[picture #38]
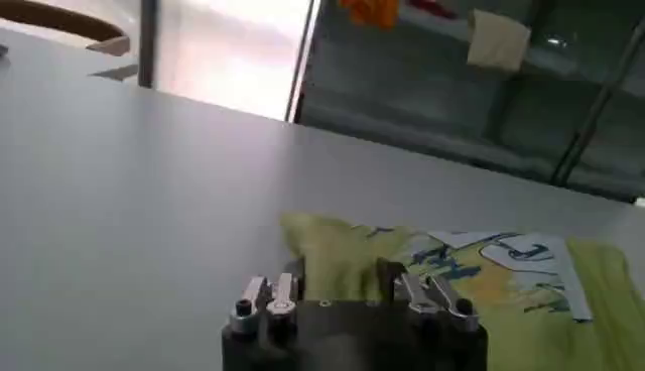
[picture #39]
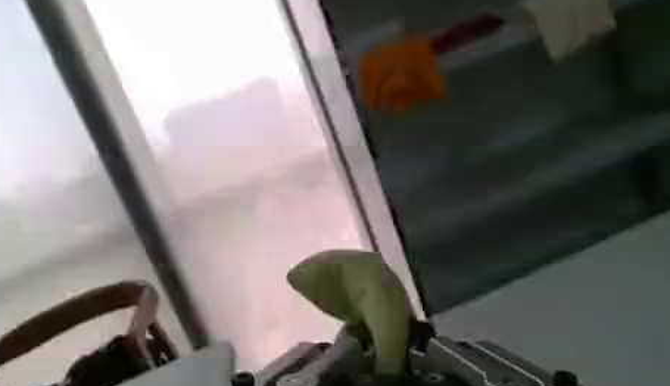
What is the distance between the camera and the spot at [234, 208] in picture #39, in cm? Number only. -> 169
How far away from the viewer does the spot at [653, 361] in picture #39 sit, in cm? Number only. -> 41
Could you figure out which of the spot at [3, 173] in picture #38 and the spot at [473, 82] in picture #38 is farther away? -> spot at [473, 82] in picture #38
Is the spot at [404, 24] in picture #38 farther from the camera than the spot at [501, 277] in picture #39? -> No
